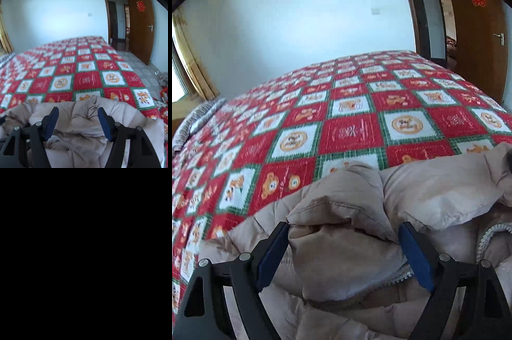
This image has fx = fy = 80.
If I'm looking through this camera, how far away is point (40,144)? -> 0.04 meters
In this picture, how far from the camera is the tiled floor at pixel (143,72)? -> 1.24 meters
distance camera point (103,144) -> 0.11 meters
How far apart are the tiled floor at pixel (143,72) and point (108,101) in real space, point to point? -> 1.57 meters
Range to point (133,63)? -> 1.49 meters
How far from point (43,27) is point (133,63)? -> 2.25 meters
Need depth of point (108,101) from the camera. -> 0.17 meters
